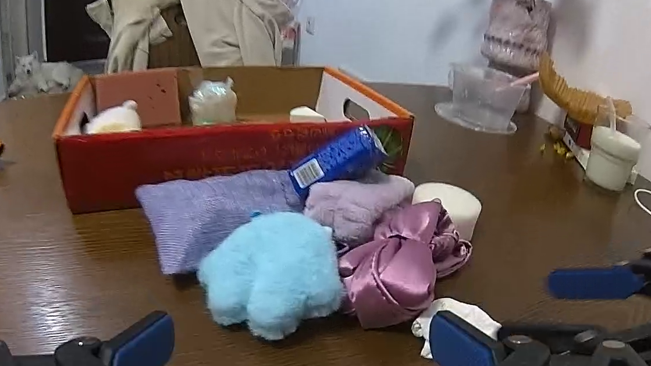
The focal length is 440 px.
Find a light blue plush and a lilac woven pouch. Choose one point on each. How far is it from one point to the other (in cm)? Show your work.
Light blue plush: at (271, 276), depth ≈ 24.1 cm
Lilac woven pouch: at (194, 216), depth ≈ 29.2 cm
Gap across the image ≈ 6.6 cm
Depth gap = 29.2 - 24.1 = 5.1 cm
Straight-line distance = sqrt(gap across the image^2 + depth gap^2) = sqrt(6.6^2 + 5.1^2) = 8.3 cm
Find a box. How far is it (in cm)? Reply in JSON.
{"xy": [103, 169], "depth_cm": 32.5}
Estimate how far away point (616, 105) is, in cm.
55.3
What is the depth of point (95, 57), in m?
4.057
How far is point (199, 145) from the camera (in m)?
0.345
